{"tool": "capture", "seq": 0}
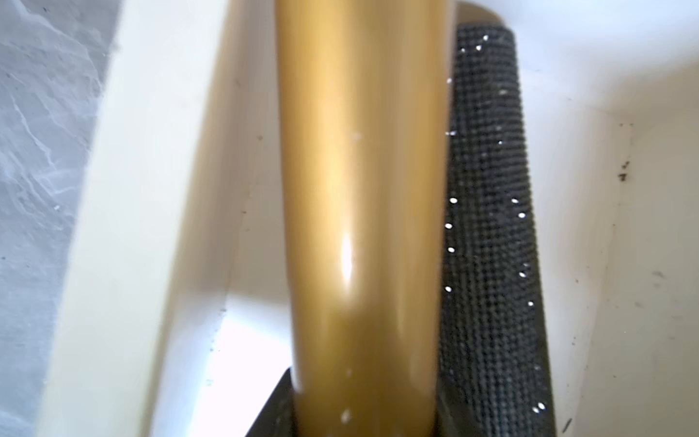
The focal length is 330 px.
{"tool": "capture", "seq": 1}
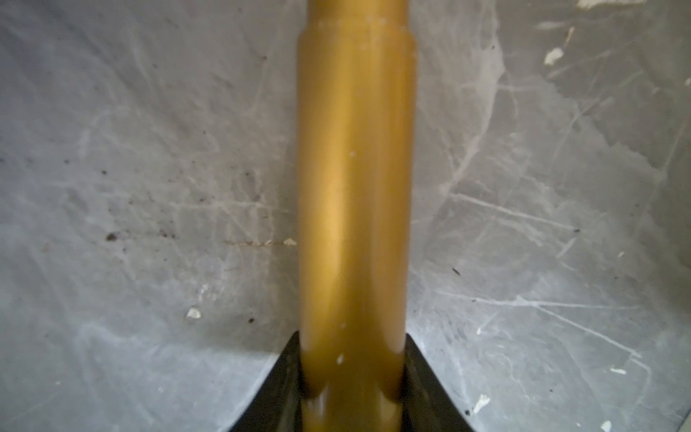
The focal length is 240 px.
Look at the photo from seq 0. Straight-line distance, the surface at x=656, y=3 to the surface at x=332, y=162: 0.08 metres.
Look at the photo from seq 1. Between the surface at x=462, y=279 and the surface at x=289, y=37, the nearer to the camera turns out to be the surface at x=289, y=37.
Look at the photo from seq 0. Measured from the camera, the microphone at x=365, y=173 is 0.06 metres away.
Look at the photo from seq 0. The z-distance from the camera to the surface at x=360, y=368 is 0.07 metres.
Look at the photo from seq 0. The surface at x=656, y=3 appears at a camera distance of 0.07 metres.
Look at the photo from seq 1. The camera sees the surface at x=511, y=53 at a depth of 0.09 metres.
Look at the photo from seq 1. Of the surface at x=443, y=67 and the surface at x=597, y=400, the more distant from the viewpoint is the surface at x=597, y=400.
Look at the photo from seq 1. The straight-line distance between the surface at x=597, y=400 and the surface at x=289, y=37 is 0.23 metres.
